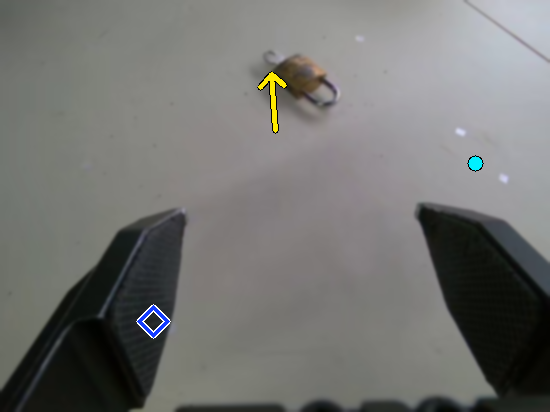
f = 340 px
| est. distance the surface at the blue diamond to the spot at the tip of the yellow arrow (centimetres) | 18.4 |
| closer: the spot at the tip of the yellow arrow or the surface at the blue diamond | surface at the blue diamond |
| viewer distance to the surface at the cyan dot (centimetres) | 19.8 |
